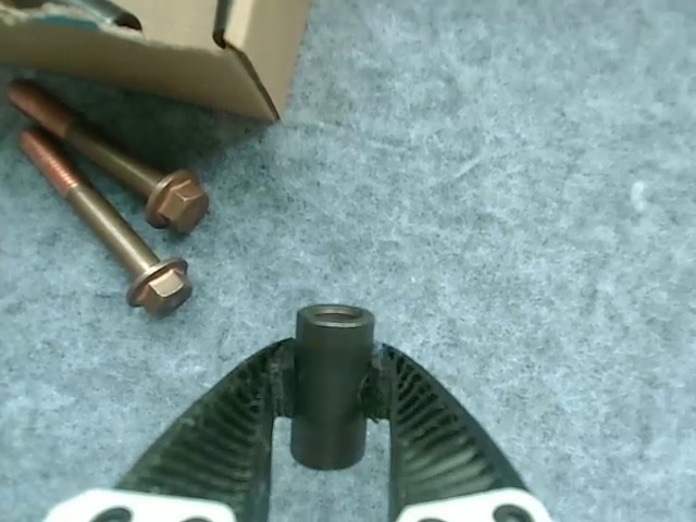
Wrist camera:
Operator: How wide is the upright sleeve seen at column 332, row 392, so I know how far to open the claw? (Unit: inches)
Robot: 0.6 inches
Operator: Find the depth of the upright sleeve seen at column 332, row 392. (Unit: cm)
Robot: 11.0 centimetres
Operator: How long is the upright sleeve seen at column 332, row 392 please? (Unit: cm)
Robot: 3.8 centimetres
